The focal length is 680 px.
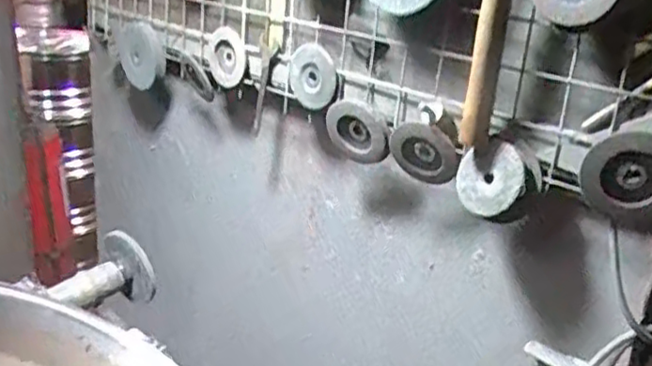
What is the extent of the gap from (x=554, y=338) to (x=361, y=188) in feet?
1.148

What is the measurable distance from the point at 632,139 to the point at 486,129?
158 millimetres

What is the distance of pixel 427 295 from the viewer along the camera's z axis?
0.953 meters

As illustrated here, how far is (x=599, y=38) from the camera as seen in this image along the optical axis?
0.654m

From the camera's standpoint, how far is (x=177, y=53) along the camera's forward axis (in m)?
1.167

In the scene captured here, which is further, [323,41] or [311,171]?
[311,171]

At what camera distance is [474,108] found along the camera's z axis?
2.448 feet

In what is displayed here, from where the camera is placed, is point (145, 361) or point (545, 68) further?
point (145, 361)

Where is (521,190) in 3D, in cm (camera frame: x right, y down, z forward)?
(20.8, 0.7, 71.7)

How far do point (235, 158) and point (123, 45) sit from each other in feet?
1.082

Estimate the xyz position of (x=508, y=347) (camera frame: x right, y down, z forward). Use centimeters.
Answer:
(23.4, 21.1, 86.4)

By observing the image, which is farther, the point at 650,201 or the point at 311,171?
the point at 311,171

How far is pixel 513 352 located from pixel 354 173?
0.340 m

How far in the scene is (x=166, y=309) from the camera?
1.279 metres

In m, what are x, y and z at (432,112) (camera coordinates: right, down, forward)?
(0.125, -0.083, 0.794)

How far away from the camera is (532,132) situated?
2.463 feet

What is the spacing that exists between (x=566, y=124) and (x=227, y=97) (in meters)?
0.586

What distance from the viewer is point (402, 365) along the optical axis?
104.9 cm

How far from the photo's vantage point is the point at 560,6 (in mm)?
657

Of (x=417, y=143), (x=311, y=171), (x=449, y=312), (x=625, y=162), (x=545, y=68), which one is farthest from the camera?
(x=311, y=171)

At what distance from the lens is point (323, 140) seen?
3.267ft

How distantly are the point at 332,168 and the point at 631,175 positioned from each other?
474 mm

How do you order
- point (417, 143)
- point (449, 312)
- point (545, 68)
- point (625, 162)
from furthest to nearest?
1. point (449, 312)
2. point (417, 143)
3. point (545, 68)
4. point (625, 162)
